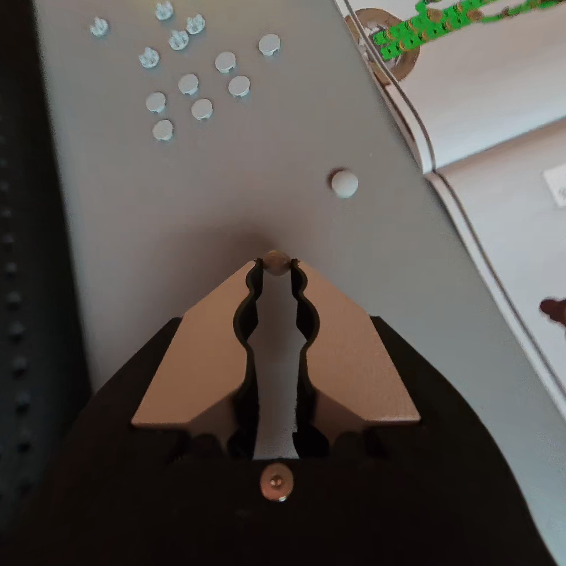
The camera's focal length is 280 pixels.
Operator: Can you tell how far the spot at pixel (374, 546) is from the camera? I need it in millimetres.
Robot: 42 millimetres.
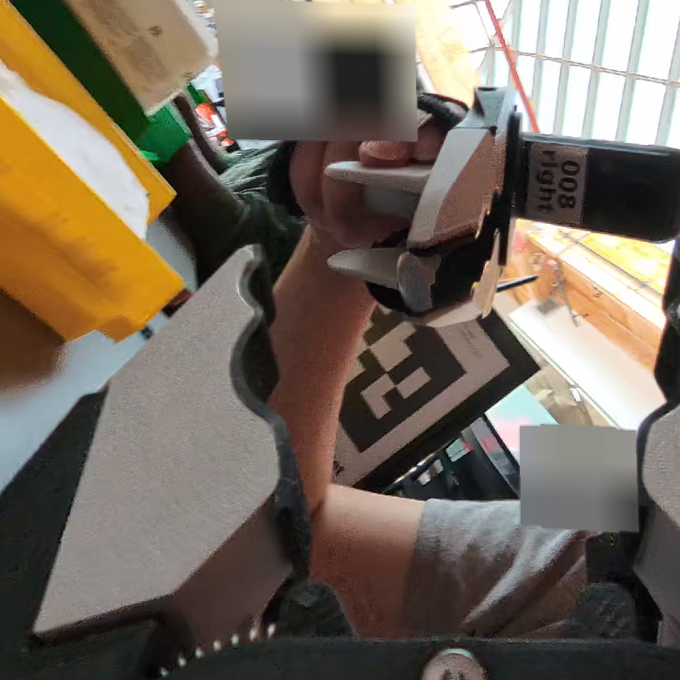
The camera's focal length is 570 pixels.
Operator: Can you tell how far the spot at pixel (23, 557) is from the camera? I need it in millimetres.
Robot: 78 millimetres.
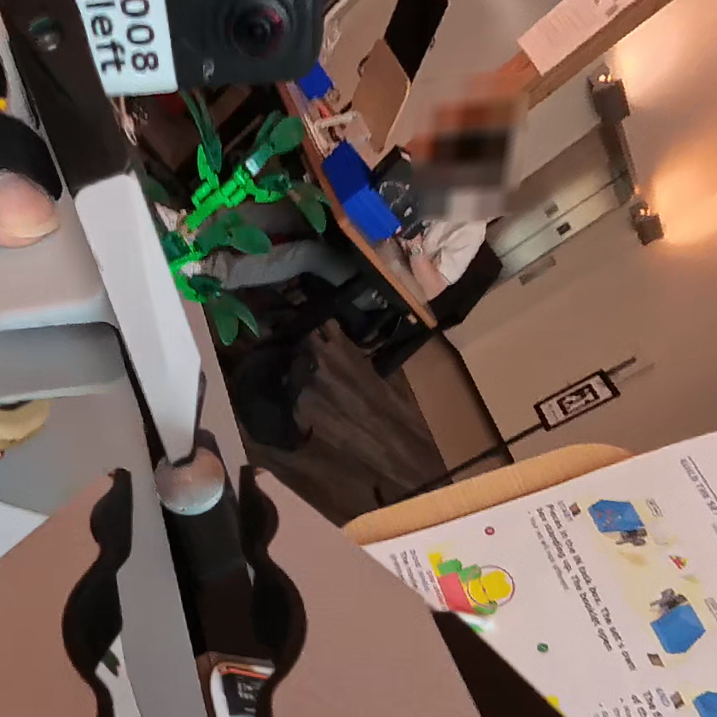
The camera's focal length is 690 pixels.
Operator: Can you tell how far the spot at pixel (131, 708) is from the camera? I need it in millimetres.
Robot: 400 millimetres.
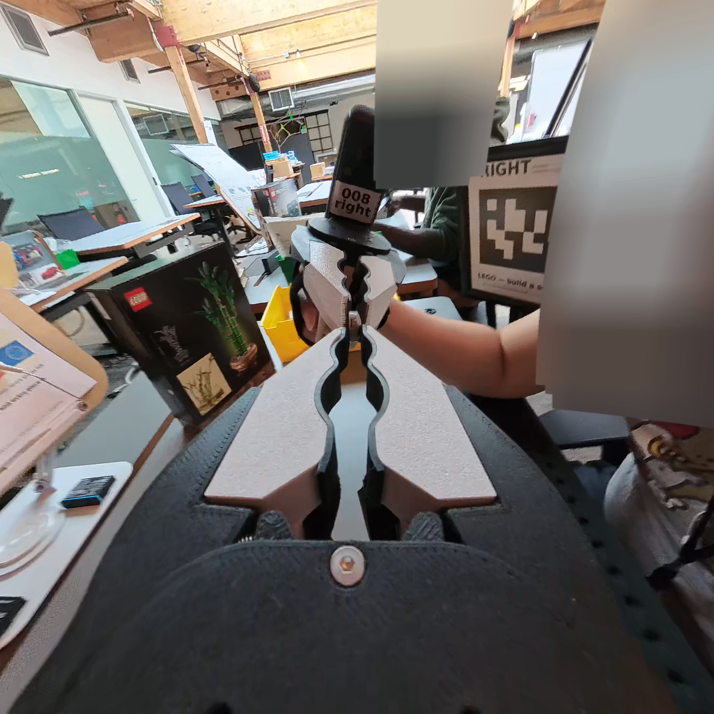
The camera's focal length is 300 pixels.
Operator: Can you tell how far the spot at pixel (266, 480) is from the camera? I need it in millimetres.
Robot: 68 millimetres.
